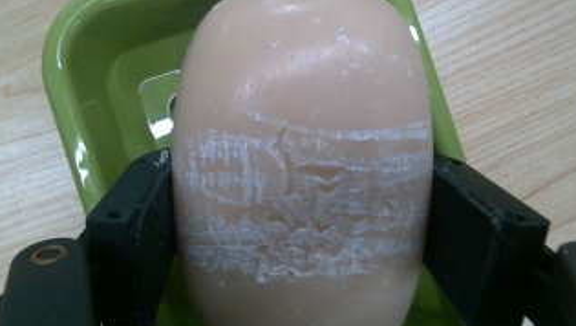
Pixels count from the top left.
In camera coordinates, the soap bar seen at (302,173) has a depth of 6.9 cm.
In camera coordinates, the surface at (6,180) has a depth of 11.8 cm.
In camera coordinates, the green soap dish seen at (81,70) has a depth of 9.5 cm.
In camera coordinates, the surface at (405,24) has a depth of 7.8 cm.
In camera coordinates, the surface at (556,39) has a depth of 14.8 cm.
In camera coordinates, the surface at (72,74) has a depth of 9.1 cm.
